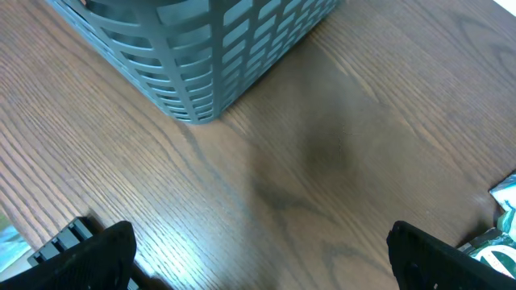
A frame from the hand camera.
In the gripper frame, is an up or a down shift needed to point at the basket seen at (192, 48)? Move up.
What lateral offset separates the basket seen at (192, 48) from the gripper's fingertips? It's 4.0 centimeters left.
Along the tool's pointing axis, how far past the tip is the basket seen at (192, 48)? 9.7 centimeters along the approach axis.
